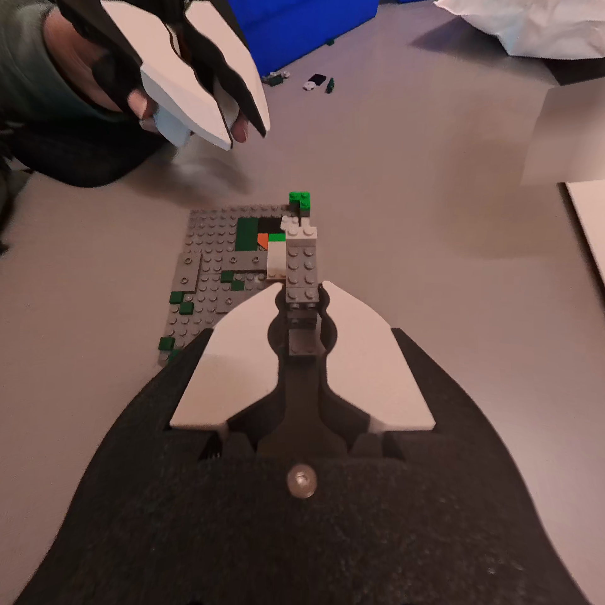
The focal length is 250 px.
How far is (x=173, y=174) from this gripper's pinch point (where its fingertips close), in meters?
0.209

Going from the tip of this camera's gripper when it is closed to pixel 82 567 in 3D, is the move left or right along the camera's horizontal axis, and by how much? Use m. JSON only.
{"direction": "left", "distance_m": 0.034}

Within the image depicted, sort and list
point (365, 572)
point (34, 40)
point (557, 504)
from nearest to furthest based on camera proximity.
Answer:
point (365, 572), point (557, 504), point (34, 40)

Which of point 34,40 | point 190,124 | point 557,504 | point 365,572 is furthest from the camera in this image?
point 34,40

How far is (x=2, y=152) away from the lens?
0.280 m

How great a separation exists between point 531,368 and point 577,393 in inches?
0.88

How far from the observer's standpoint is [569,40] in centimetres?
24.4

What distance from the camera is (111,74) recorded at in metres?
0.157

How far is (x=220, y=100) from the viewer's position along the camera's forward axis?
192 mm

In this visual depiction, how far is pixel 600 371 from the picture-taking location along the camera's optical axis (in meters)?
0.140

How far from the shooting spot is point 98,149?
255 mm

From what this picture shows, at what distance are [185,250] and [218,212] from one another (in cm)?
4.4

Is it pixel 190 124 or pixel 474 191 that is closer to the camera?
pixel 190 124

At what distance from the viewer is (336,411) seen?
0.232ft

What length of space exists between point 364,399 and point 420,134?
0.276m

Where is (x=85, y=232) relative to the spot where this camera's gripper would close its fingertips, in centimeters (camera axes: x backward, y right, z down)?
(-8.6, -19.7, -5.5)

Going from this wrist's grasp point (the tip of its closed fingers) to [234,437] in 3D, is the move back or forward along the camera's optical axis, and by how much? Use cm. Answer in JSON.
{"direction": "back", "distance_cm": 8.4}

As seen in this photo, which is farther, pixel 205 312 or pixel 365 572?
pixel 205 312

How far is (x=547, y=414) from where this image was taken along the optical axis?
0.440 feet

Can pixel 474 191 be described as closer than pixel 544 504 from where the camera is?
No

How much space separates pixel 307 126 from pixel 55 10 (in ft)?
0.670

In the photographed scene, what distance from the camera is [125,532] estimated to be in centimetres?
4.3

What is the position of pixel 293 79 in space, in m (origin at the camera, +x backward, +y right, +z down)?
(-0.316, -0.011, -0.278)

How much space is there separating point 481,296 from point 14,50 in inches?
15.84

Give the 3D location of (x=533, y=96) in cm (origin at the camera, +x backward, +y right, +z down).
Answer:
(-25.4, 23.1, -20.5)

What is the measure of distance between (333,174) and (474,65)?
23.4cm

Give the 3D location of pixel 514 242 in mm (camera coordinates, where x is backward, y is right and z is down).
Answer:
(-182, 152, -43)
